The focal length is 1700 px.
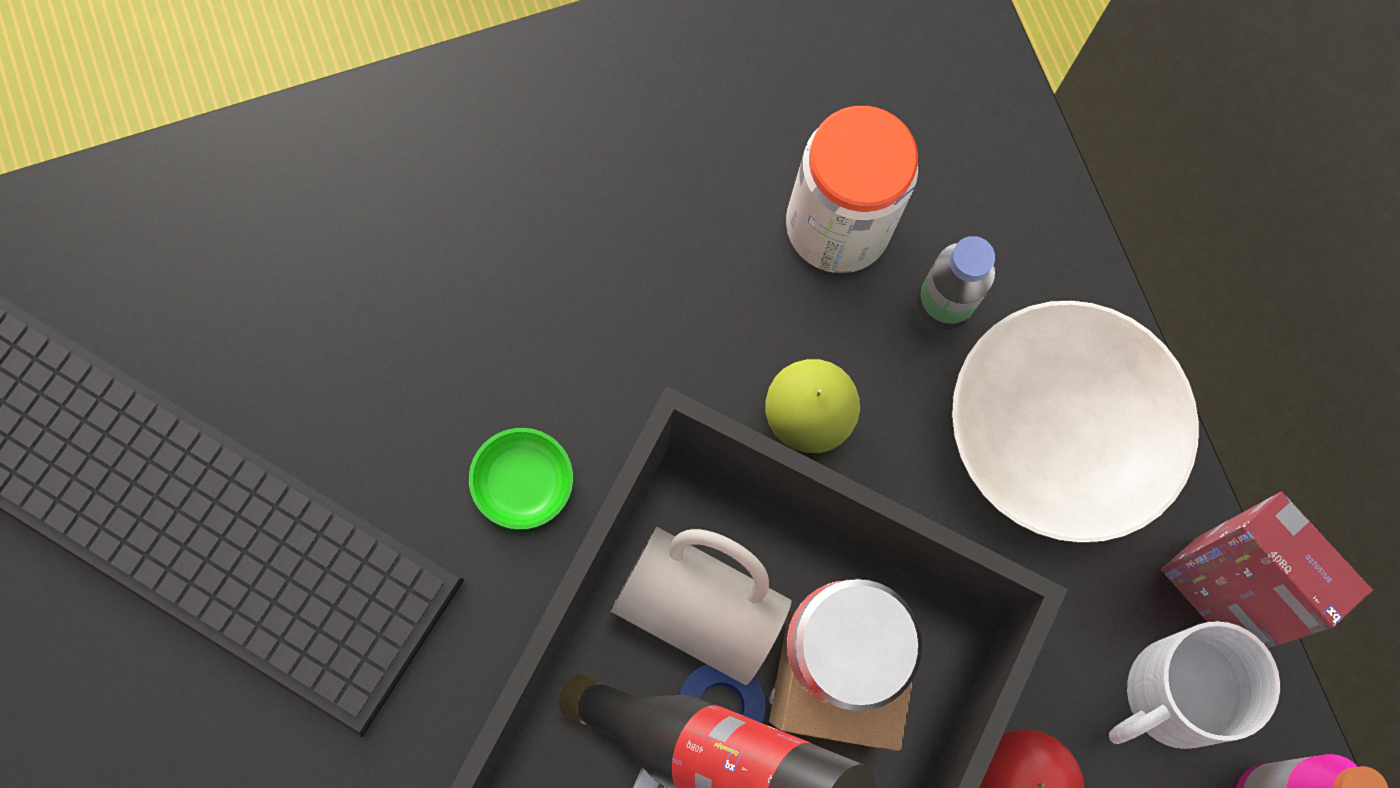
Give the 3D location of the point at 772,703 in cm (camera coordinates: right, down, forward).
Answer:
(5.1, 21.6, 118.6)

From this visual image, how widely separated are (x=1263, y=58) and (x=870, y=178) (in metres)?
0.554

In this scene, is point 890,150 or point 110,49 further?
point 110,49

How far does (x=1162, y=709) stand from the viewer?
1161 millimetres

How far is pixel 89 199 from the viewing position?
4.225 feet

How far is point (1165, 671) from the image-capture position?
45.54 inches

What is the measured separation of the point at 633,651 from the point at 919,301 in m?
0.342

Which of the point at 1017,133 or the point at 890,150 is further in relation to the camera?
the point at 1017,133

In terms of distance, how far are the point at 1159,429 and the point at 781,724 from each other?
369 millimetres

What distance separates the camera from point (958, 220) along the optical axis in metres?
1.326

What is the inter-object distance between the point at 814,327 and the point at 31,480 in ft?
1.903

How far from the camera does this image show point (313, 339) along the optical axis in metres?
1.269

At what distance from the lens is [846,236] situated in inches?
48.33

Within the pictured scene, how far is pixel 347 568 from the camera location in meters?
1.208

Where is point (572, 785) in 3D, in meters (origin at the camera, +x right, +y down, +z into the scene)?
(-0.089, 0.274, 1.191)

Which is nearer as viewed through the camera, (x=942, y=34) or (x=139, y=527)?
(x=139, y=527)

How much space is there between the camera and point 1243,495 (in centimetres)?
187.7
